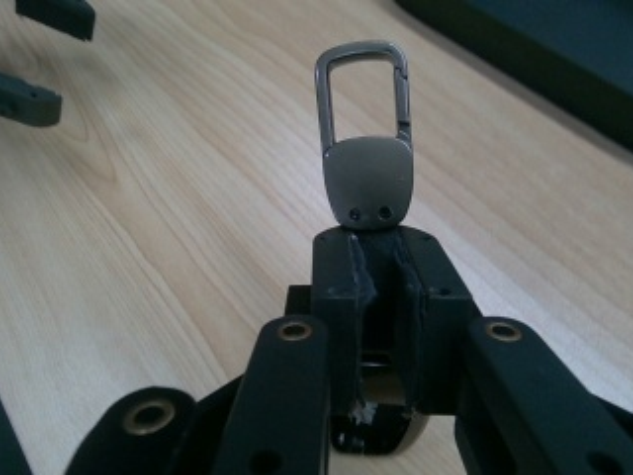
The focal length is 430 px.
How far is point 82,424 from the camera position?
0.19 m

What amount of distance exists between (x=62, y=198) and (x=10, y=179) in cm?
4.1

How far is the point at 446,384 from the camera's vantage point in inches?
2.85

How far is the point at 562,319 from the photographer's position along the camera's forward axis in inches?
7.01

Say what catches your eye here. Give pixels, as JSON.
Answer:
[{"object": "metal carabiner clip", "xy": [364, 149]}]

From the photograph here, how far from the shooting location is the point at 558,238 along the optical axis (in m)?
0.19

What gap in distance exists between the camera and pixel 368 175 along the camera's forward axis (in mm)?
81

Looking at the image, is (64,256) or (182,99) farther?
(182,99)

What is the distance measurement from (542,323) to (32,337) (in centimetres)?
23.7

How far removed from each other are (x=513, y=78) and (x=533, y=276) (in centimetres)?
11.6

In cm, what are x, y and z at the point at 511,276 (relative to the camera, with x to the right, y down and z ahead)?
(8.8, 1.7, 18.9)

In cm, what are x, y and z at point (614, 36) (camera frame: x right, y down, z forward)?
(16.9, -11.4, 23.4)

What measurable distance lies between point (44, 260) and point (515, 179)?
246 mm

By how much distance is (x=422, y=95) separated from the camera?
238 mm

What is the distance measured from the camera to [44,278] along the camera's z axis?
0.744 ft

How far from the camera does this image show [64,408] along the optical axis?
0.643 feet

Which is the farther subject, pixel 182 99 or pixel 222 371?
pixel 182 99

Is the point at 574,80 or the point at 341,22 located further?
the point at 341,22
